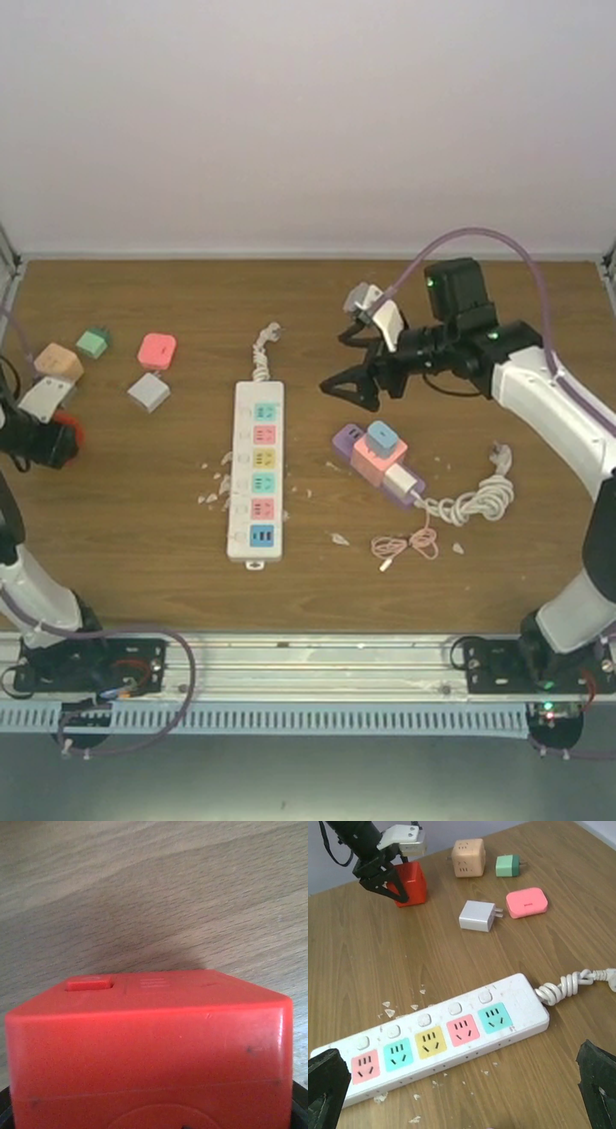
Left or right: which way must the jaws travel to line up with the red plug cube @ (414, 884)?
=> Left.
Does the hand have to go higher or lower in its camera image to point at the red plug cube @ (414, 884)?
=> Up.
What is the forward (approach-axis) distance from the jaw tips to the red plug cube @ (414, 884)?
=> Approx. 42.1 centimetres.
